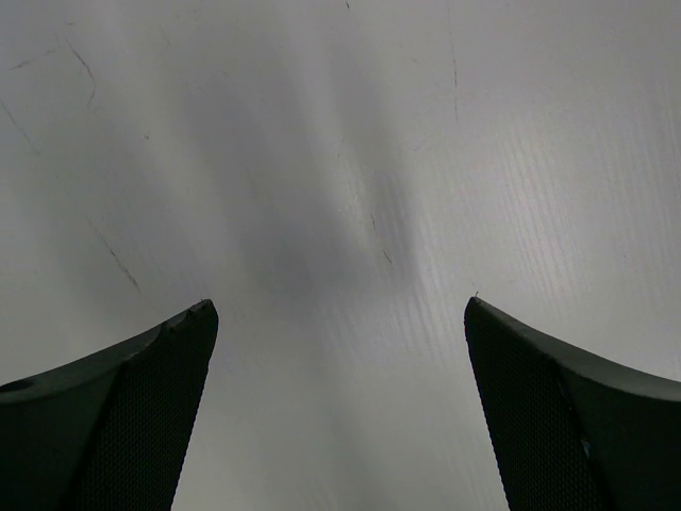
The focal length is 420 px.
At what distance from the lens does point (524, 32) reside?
186 mm

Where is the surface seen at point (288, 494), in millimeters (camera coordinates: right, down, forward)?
(-28, 137, 235)

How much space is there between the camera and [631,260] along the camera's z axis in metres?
0.212

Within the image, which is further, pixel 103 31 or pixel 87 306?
pixel 87 306

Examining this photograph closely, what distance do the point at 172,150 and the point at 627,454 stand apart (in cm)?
19.4

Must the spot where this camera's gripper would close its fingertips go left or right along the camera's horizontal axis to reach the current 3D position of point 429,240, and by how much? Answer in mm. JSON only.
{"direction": "right", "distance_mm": 47}

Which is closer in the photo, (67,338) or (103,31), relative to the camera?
(103,31)

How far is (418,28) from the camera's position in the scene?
18.4cm

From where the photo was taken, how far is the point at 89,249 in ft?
0.653

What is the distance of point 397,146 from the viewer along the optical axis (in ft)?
0.640

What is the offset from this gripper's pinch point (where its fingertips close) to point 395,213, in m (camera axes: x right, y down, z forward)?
(0.030, -0.038, 0.053)

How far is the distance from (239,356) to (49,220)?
0.365 feet

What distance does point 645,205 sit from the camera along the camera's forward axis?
8.13 inches

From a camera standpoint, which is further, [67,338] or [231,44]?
[67,338]

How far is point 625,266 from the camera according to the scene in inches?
8.39

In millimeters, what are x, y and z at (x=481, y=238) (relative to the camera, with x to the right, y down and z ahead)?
(72, -9, 207)

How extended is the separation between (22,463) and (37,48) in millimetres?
188

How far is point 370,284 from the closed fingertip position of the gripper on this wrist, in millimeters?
63

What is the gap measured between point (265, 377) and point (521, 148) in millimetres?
173

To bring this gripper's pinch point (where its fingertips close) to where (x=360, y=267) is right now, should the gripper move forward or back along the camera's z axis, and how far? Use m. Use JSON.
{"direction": "forward", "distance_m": 0.058}

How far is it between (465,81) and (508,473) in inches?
6.35

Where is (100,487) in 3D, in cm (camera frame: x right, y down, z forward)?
(-4.6, 4.5, 8.0)

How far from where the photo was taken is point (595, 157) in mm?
200

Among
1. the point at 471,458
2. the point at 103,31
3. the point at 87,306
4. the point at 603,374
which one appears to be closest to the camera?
the point at 603,374

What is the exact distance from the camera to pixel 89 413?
0.251ft

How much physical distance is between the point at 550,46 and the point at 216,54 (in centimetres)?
15.3

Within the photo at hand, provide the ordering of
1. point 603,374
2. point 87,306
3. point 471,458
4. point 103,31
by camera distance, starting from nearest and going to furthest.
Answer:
point 603,374
point 103,31
point 87,306
point 471,458
